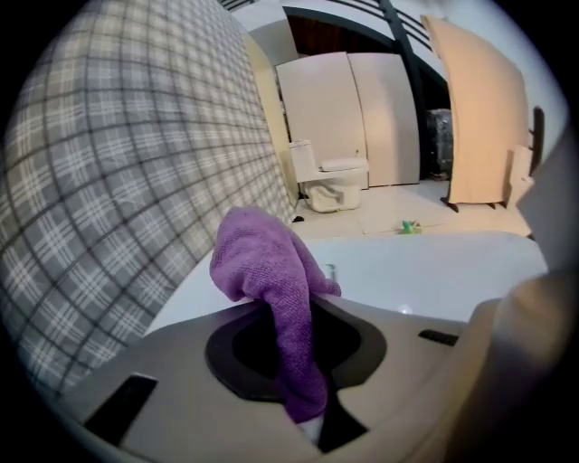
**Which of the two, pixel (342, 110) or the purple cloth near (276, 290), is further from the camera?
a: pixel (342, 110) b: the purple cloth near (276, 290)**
a

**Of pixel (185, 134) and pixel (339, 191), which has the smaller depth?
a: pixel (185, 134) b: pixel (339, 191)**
a

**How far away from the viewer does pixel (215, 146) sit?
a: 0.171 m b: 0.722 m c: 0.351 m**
c

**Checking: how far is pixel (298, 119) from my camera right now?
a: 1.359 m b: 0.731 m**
a

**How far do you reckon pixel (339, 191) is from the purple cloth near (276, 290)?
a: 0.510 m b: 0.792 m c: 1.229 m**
c

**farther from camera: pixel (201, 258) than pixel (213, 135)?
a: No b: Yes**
a

